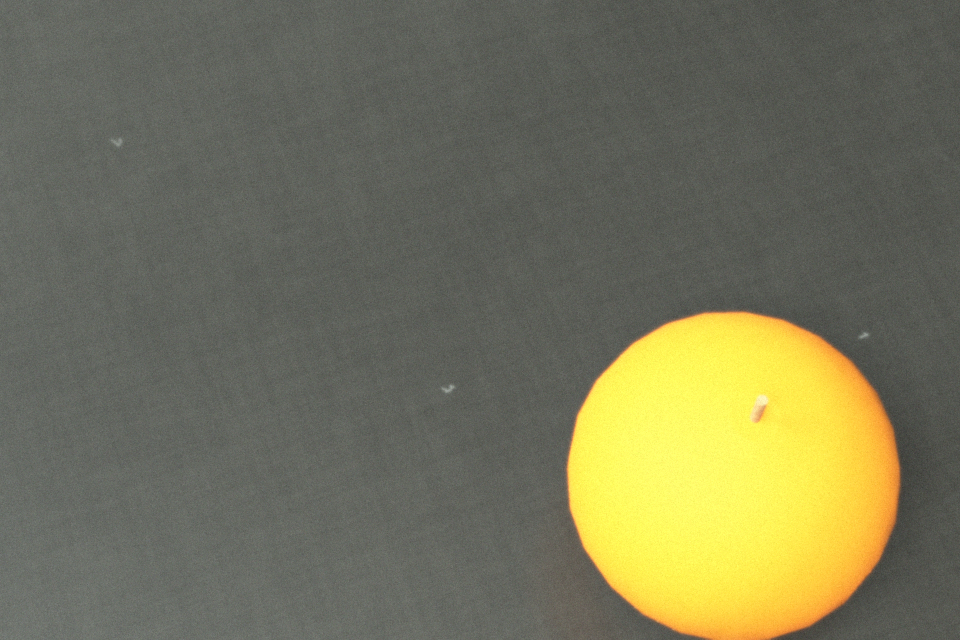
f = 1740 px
Operator: For this image, determine the depth of the spot at x=788, y=316. (Unit: inches)
Robot: The spot at x=788, y=316 sits about 19.1 inches away.
Operator: The spot at x=645, y=378 — depth (inches)?
Robot: Depth: 15.9 inches.
Operator: How far off is the spot at x=266, y=324 from the spot at x=867, y=223 (inches)?
Robot: roughly 6.8 inches
Operator: Calculate the distance from the spot at x=556, y=498 to the spot at x=788, y=316. (Unit: inches)
Robot: They're about 3.3 inches apart.
Operator: please estimate depth for the spot at x=579, y=561
(Unit: inches)
Robot: Around 17.8 inches.
Operator: How far from the camera would you say the spot at x=266, y=324 is (inches)?
Robot: I'd estimate 18.9 inches.
Operator: what is distance of the spot at x=409, y=44 to the camera
(Unit: inches)
Robot: Looks like 20.6 inches.
Operator: What's the distance from my viewpoint to the spot at x=867, y=223 (inches)?
Robot: That's 19.6 inches.
